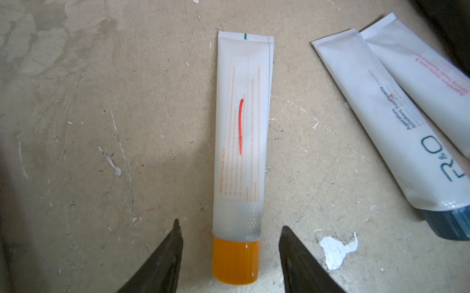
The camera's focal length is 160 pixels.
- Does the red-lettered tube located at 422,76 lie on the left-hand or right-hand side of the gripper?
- Right.
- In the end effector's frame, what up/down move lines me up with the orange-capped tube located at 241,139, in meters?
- Up: 0.043 m.
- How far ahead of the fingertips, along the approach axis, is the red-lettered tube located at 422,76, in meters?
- 0.087 m.
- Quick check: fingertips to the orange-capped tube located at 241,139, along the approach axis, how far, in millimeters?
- 34 mm.
